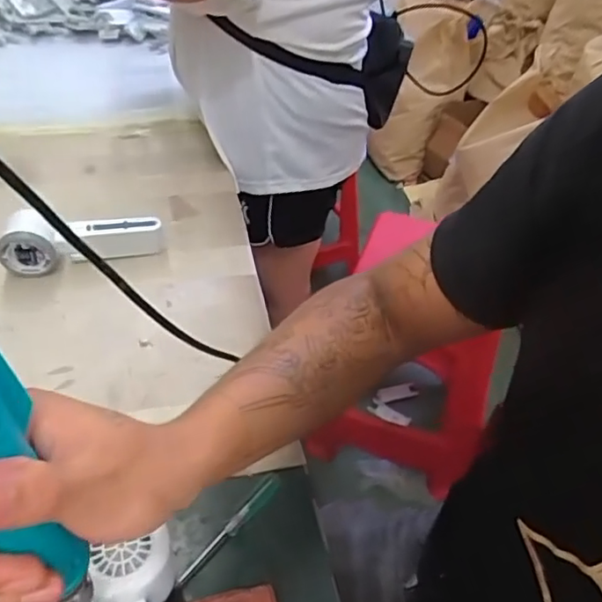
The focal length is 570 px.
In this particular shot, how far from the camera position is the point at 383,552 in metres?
0.570

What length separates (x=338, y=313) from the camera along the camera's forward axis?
1.392ft

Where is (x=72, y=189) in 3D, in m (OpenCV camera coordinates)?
(-0.299, -0.146, 0.750)

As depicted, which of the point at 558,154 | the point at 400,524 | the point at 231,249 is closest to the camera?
the point at 558,154

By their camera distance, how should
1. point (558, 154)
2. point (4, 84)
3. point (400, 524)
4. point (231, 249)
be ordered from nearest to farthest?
point (558, 154) → point (400, 524) → point (231, 249) → point (4, 84)

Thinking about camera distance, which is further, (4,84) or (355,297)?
(4,84)

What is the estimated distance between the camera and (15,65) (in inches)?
41.46

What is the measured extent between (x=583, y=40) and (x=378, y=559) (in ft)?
6.641

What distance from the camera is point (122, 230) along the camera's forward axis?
0.643m

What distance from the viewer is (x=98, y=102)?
3.419 feet

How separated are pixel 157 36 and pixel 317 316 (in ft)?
3.078

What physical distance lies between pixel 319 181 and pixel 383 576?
1.784 feet

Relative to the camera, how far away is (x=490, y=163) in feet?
5.656

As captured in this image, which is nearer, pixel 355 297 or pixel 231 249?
pixel 355 297

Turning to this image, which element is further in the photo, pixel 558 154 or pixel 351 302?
pixel 351 302

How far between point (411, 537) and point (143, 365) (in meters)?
0.314

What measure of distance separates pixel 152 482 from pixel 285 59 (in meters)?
0.624

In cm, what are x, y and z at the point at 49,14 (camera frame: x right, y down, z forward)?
(-50.9, -58.1, 116.3)

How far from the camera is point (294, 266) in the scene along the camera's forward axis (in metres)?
1.060

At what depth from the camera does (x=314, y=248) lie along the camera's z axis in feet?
3.429

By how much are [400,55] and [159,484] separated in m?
0.784

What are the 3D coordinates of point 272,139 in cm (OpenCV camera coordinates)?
(-4.0, -22.5, 80.0)

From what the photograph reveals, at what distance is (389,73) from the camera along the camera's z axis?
864 mm
